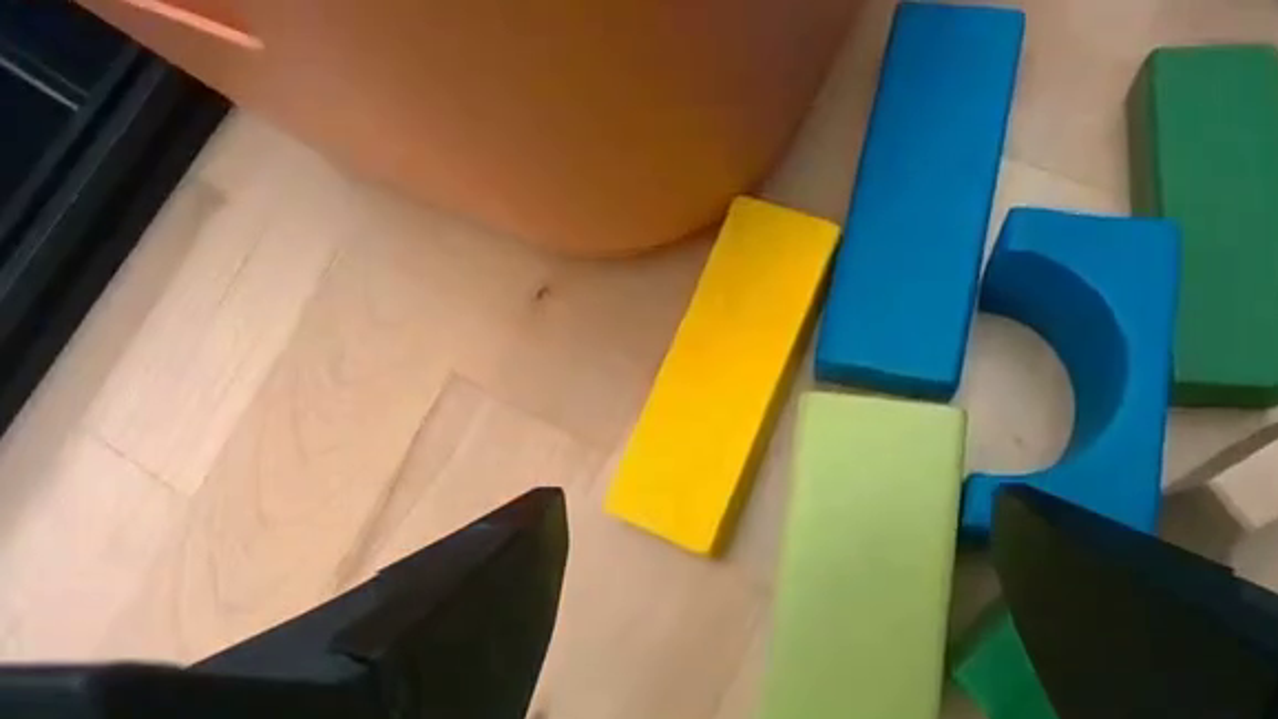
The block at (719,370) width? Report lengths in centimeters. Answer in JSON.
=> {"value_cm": 2.6}
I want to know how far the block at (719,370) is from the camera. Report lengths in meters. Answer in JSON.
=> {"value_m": 0.150}
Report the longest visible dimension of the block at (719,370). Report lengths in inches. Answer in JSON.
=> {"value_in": 3.0}
